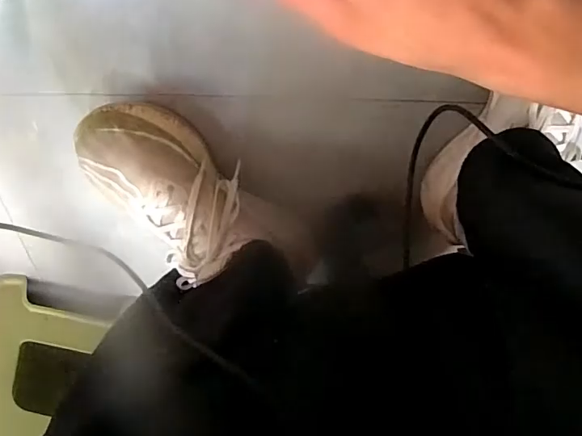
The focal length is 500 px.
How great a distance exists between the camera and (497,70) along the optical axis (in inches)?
7.52

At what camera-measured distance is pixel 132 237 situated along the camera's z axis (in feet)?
1.883

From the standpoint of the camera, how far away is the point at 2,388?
54.9 centimetres

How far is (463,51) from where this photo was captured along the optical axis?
19.3 centimetres

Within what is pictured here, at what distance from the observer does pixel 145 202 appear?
1.395 ft

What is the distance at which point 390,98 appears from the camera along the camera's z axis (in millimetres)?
423

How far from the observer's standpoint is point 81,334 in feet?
1.959

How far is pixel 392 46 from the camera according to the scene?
0.667ft
